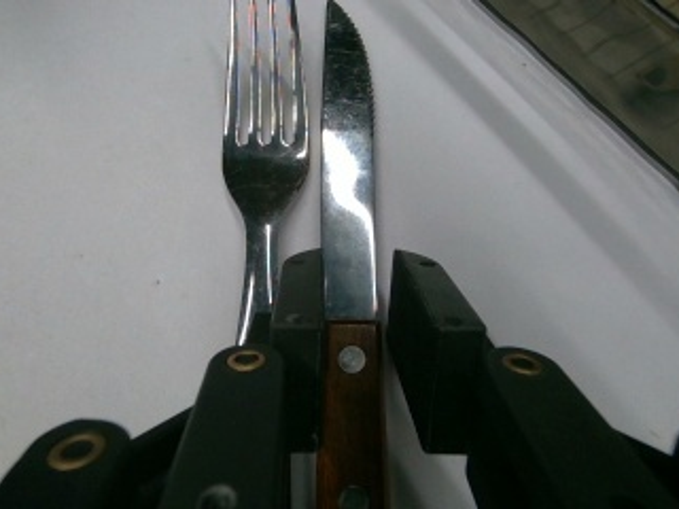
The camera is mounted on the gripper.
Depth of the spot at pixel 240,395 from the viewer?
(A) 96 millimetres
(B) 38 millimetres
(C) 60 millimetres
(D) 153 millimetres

C

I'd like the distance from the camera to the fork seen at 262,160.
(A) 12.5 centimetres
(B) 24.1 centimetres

A

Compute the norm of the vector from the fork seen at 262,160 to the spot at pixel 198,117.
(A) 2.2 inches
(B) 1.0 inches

B

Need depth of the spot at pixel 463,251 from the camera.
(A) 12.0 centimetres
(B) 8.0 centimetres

A

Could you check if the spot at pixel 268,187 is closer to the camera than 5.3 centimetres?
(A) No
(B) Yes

A

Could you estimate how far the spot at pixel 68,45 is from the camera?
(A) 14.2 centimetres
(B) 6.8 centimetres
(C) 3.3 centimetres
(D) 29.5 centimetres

A

